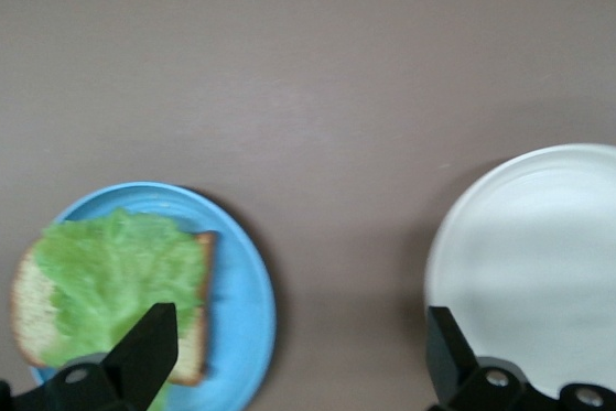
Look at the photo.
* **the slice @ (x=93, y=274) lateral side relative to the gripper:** left
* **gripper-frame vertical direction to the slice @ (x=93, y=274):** down
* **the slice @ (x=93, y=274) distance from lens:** 28.2 cm
